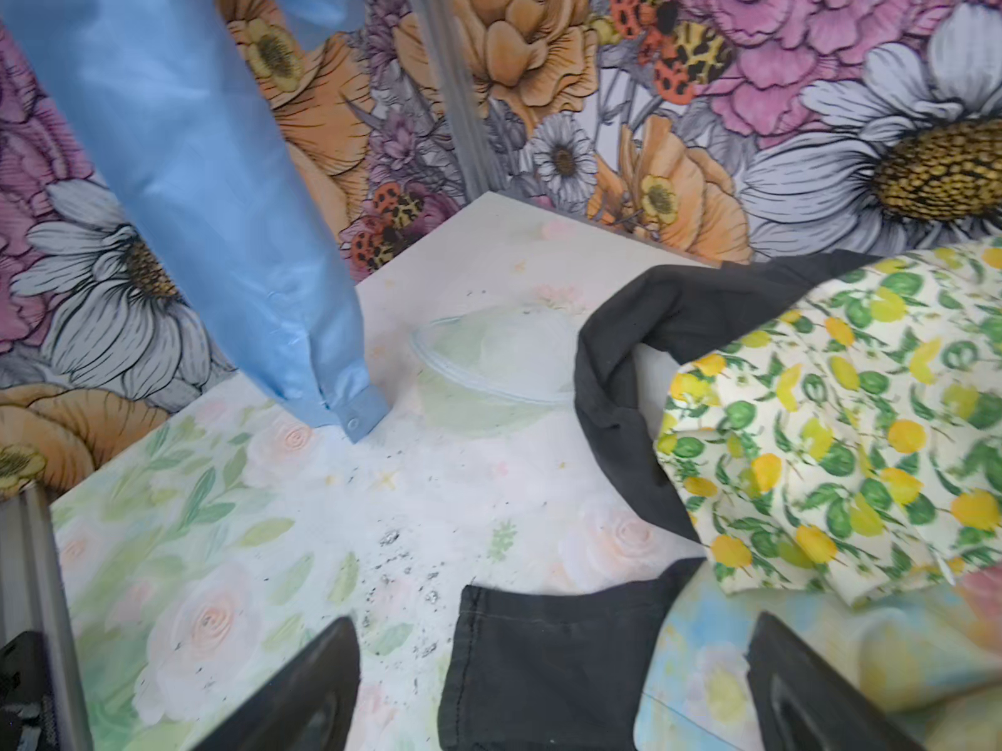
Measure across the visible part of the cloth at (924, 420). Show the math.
Physical size ≈ 20.5 cm
Endpoints: (897, 257), (951, 580)
Size in pixels = sqrt((951 - 897)^2 + (580 - 257)^2) = 327 px
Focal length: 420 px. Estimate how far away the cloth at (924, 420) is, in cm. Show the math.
Depth = focal length * physical size / size in pixels = 420 * 20.5 / 327 = 26.3 cm
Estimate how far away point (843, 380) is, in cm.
28.0
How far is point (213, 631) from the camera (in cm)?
35.6
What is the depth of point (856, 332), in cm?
30.2
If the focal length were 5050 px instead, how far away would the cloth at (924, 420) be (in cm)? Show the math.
Depth = focal length * physical size / size in pixels = 5050 * 20.5 / 327 = 316.6 cm
